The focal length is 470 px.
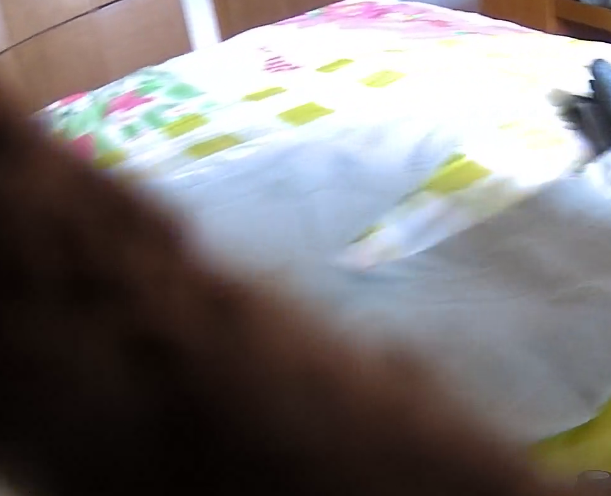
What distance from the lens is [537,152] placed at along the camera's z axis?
0.372m

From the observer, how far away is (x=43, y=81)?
1879 mm

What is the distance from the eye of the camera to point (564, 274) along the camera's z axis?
0.241 m

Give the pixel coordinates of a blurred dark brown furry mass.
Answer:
(230, 401)

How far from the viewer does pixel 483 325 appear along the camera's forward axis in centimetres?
22.1

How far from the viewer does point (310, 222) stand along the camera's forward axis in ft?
1.083

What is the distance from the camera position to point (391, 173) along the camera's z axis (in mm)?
374

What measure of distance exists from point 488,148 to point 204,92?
18.12 inches

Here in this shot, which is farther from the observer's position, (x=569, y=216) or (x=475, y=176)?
(x=475, y=176)

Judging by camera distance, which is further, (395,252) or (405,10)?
(405,10)

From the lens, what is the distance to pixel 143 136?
57.8cm

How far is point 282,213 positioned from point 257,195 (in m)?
0.037

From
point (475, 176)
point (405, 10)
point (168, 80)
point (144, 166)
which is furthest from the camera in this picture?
point (405, 10)

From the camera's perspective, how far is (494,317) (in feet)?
0.737

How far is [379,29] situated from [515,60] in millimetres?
350

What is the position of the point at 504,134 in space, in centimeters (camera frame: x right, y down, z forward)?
(17.9, -11.1, 40.1)

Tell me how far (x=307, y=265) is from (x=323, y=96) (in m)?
0.332

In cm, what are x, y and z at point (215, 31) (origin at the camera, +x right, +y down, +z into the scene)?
(-57.5, -136.3, 268.9)
